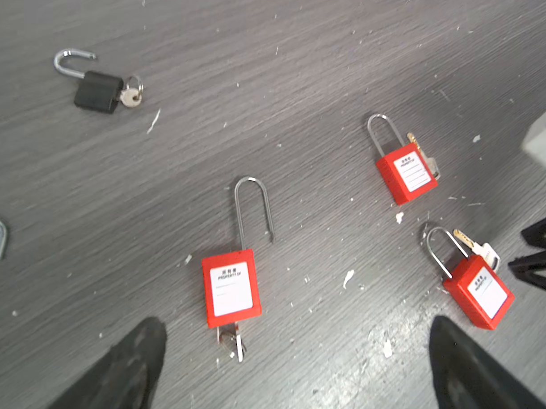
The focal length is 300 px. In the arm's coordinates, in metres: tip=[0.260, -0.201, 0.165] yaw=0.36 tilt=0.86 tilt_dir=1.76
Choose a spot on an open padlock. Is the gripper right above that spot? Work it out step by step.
Open padlock: at (230, 290)
Spot straight below the gripper: (254, 312)
Gap right in the picture ~ -0.018 m
Gap up in the picture ~ 0.015 m
Picture right, in the arm's axes = (cos(yaw), sin(yaw)) = (cos(0.36), sin(0.36)) = (0.936, 0.352)
Picture up, in the arm's axes = (-sin(yaw), cos(yaw)) = (-0.352, 0.936)
Move = gap right * picture right + gap up * picture up = -0.018 * (0.936, 0.352) + 0.015 * (-0.352, 0.936) = (-0.022, 0.008) m
Target = tip + move = (0.260, -0.201) + (-0.022, 0.008) = (0.238, -0.193) m
Distance to move = sqrt((-0.022)**2 + 0.008**2) = 0.023 m
Lined up (within 0.02 m)? 0.023 >= 0.02, so no
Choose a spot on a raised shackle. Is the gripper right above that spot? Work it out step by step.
Raised shackle: at (239, 215)
Spot straight below the gripper: (254, 312)
Gap right in the picture ~ -0.014 m
Gap up in the picture ~ 0.071 m
Picture right, in the arm's axes = (cos(yaw), sin(yaw)) = (cos(0.36), sin(0.36)) = (0.936, 0.352)
Picture up, in the arm's axes = (-sin(yaw), cos(yaw)) = (-0.352, 0.936)
Move = gap right * picture right + gap up * picture up = -0.014 * (0.936, 0.352) + 0.071 * (-0.352, 0.936) = (-0.038, 0.062) m
Target = tip + move = (0.260, -0.201) + (-0.038, 0.062) = (0.222, -0.139) m
Distance to move = sqrt((-0.038)**2 + 0.062**2) = 0.073 m
Lined up (within 0.02 m)? 0.073 >= 0.02, so no
